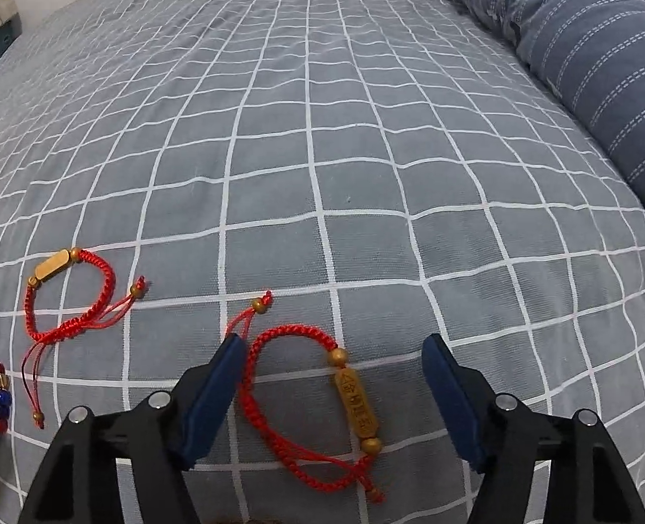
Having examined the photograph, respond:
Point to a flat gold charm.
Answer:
[53,264]

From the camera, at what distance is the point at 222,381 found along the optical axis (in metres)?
0.087

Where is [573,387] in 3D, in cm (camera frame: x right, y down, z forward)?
(13.3, 6.8, 11.2)

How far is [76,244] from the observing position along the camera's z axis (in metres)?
0.138

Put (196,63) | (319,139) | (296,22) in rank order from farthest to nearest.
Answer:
(296,22) > (196,63) > (319,139)

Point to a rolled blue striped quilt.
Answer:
(603,38)

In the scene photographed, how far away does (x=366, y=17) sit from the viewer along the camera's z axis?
34.8 cm

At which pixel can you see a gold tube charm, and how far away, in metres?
(357, 404), 0.109 metres

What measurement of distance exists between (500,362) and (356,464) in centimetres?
8.1

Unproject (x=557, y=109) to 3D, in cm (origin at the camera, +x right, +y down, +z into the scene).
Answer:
(27.7, -18.4, 25.1)

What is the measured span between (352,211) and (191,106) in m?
0.162

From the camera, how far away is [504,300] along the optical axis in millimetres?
134

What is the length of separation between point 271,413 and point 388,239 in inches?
3.83

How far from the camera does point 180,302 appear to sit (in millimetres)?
129

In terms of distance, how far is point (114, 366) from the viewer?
11.2 cm

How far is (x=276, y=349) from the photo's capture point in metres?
0.122

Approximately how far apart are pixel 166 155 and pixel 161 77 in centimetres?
14.8

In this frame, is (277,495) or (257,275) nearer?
(277,495)

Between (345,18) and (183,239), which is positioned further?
(345,18)

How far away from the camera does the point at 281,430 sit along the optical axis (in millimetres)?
107
